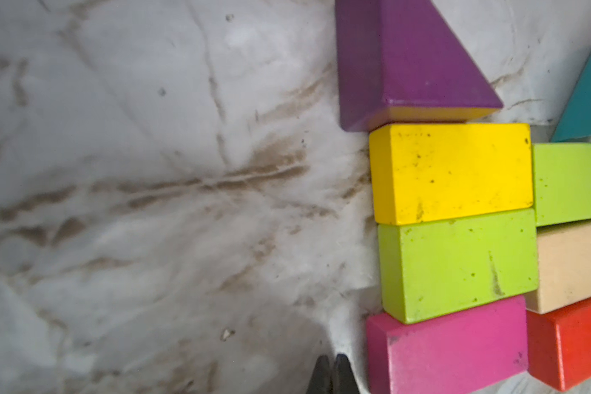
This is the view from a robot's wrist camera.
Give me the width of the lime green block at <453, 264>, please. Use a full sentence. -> The lime green block at <453, 264> is roughly 0.03 m across.
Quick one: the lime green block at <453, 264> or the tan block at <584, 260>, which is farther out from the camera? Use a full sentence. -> From the camera's viewpoint, the farther of the tan block at <584, 260> and the lime green block at <453, 264> is the tan block.
